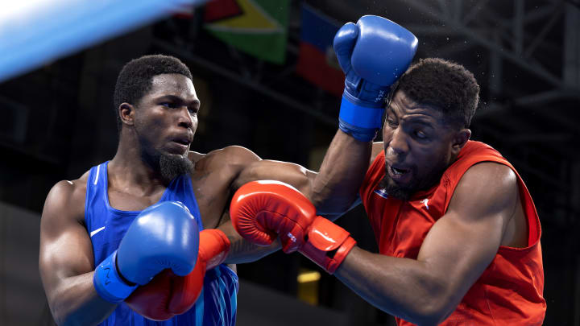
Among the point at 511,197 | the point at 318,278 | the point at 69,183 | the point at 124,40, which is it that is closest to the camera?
the point at 511,197

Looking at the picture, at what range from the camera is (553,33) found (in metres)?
7.20

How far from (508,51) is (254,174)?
5.06 metres

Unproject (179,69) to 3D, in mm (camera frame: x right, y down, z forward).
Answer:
(-433, -365, 2604)

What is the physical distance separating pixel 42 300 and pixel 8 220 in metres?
0.75

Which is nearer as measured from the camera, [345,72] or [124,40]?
[345,72]

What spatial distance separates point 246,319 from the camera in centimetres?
705

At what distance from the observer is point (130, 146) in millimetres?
2615

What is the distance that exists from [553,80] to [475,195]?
5.41 meters

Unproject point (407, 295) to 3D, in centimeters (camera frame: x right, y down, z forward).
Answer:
(31, 35, 175)

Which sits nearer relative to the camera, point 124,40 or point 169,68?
point 169,68

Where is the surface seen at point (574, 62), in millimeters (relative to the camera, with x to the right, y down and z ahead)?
(2958, -1046, 6922)

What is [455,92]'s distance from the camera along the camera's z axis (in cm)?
196

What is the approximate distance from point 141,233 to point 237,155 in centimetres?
85

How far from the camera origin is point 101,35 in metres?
6.83

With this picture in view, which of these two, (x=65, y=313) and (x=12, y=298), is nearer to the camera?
(x=65, y=313)

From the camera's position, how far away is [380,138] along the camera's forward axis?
238 cm

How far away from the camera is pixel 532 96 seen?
7945mm

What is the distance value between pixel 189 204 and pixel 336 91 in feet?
14.9

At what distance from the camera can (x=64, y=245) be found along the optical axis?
2312 millimetres

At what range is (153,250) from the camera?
1823 mm

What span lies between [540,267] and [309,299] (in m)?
7.79

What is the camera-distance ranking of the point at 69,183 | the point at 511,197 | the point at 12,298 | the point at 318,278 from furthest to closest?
the point at 318,278 > the point at 12,298 > the point at 69,183 > the point at 511,197
